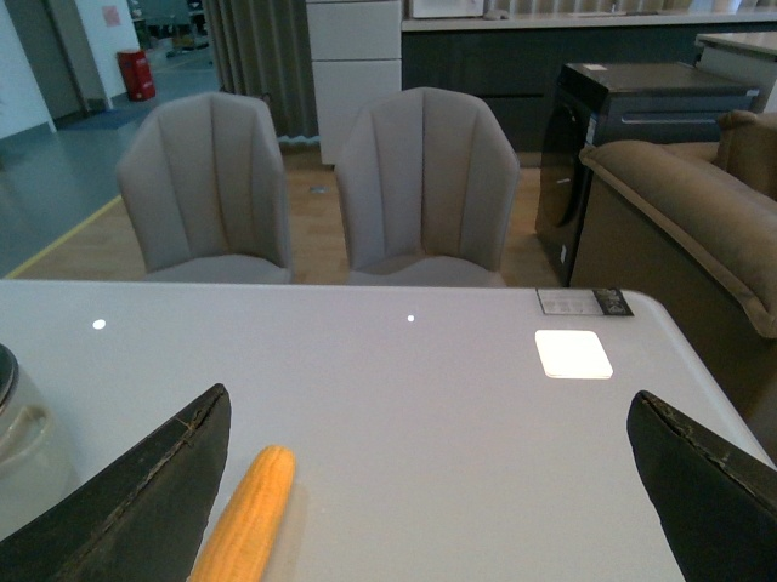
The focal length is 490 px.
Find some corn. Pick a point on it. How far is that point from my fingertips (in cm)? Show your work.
Where the fingertips would meet: pixel (426, 405), depth ≈ 10.0 cm
Corn: pixel (236, 552), depth ≈ 36.5 cm
Ahead = object depth - fingertip depth = 36.5 - 10.0 = 26.5 cm
Right of the fingertips ≈ -12.4 cm
Down from the fingertips ≈ 17.2 cm
Distance = sqrt(ahead^2 + right^2 + down^2) = sqrt(26.5^2 + (-12.4)^2 + 17.2^2) = 33.9 cm
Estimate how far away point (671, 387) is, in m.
0.61
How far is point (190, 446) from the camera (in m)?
0.08
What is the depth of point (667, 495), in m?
0.09
